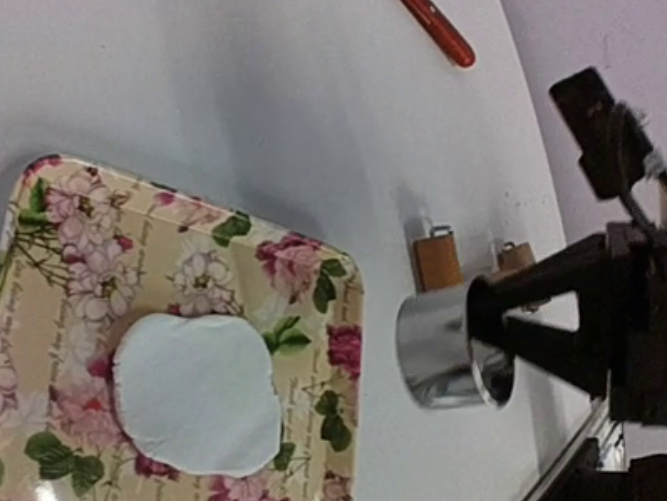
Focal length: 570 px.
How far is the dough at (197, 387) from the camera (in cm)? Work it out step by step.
Real size ≈ 7.4 cm
Edge pixels: (195, 473), (199, 318)
Apparent size = √((199 - 195)² + (473 - 318)²) = 155 px
Distance from the camera = focal length · real size / apparent size = 570 · 7.4 / 155 = 27.2 cm
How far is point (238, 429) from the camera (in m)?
0.281
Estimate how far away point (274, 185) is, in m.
0.330
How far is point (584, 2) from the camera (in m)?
0.598
